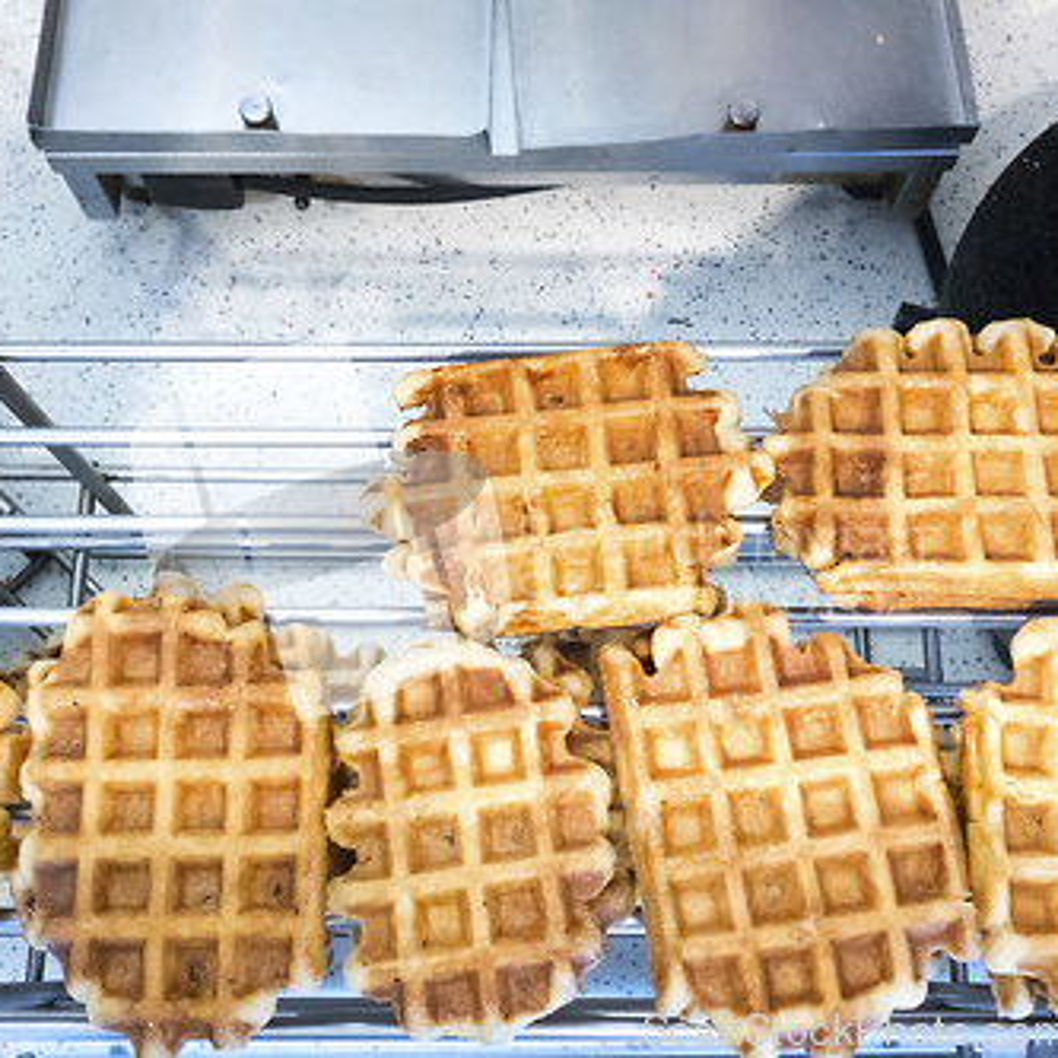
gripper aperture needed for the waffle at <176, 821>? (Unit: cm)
approx. 9.0 cm

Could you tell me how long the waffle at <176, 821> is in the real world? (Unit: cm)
approx. 13.5 cm

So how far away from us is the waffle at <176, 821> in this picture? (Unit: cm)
approx. 40.4 cm

